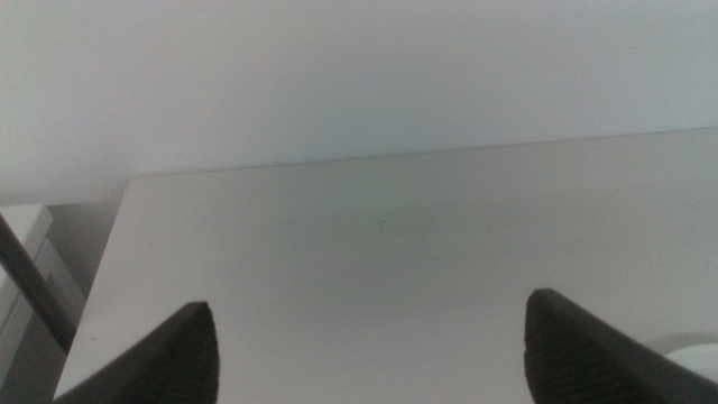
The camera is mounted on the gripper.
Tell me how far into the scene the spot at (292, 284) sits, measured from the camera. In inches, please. 19.5 inches
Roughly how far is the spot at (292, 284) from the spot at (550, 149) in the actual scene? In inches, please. 14.9 inches
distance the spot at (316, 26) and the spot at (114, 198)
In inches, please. 13.8 inches
